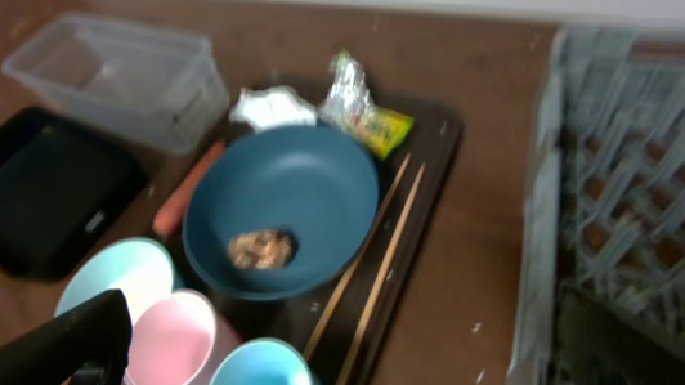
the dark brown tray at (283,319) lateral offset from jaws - 6.2 centimeters to the left.
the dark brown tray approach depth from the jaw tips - 22.9 centimeters.
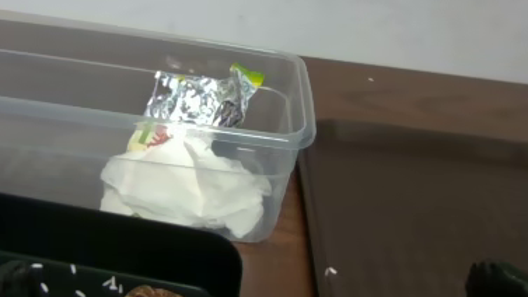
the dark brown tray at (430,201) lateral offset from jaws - 15.1 centimeters to the right.
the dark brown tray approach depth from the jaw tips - 25.2 centimeters.
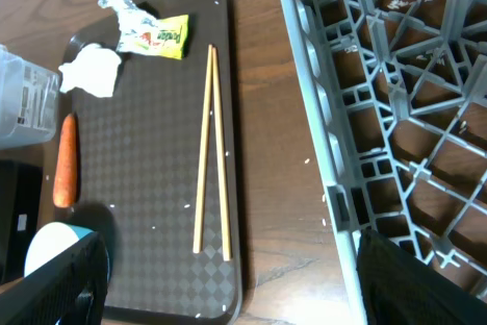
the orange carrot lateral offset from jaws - 23.9 centimeters to the left.
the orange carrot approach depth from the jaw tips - 33.6 centimeters.
